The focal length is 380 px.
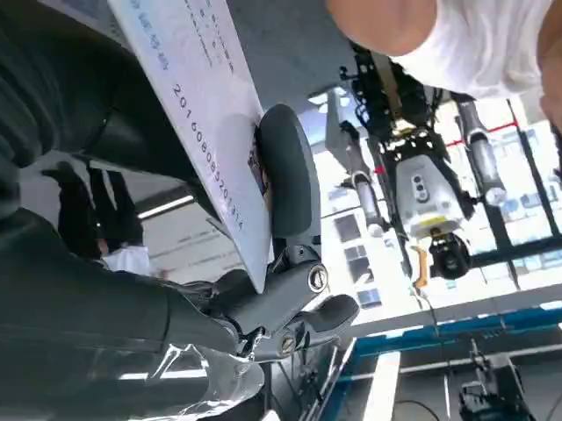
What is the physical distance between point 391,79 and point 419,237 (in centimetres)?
82.3

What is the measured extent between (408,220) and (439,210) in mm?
149

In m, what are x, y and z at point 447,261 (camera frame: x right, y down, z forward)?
(0.842, 0.260, 1.908)

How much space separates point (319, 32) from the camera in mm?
2556

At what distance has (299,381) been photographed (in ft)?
9.314

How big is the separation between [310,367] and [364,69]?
7.500 ft

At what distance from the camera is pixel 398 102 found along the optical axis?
1.908 meters

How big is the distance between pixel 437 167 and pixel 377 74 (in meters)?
0.620

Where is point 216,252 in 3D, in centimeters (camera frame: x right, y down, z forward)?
(-87.7, 57.0, 518.6)

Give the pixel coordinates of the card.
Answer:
[200, 105]

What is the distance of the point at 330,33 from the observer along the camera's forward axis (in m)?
2.619

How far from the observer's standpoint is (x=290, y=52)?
274.1cm

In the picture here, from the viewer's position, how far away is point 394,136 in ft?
6.310

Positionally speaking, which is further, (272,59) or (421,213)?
(272,59)

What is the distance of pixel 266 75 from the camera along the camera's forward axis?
9.963ft

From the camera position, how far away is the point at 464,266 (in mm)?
1894

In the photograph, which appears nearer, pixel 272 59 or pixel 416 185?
pixel 416 185
